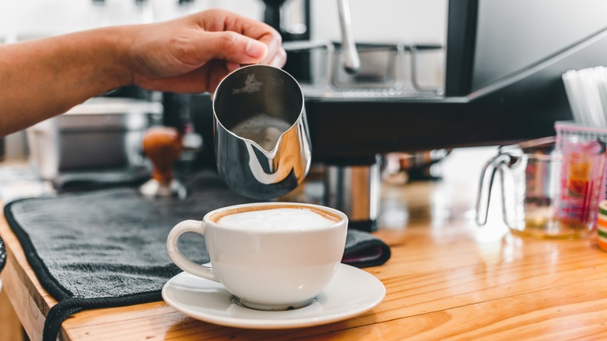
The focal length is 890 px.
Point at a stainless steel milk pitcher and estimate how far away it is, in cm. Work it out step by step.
Position in the image: (261, 131)
Endpoints: (254, 66), (268, 198)
Size in pixels = √((268 − 254)² + (198 − 66)²) = 133 px
Actual size ≈ 10.5 cm
Depth = focal length × actual size / size in pixels = 890 × 10.5 / 133 = 70.3 cm
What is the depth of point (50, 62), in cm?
84.5
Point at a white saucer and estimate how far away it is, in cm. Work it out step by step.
Position in the image: (321, 312)
Endpoints: (168, 303), (383, 298)
Size in pixels = √((383 − 168)² + (303 − 298)²) = 215 px
Actual size ≈ 14.4 cm
Depth = focal length × actual size / size in pixels = 890 × 14.4 / 215 = 59.6 cm
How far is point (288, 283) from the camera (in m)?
0.576
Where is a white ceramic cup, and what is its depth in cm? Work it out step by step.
Position in the image: (266, 255)
Endpoints: (168, 251), (341, 258)
Size in pixels = √((341 − 168)² + (258 − 251)²) = 173 px
Actual size ≈ 11.3 cm
Depth = focal length × actual size / size in pixels = 890 × 11.3 / 173 = 58.1 cm
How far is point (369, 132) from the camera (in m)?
0.813
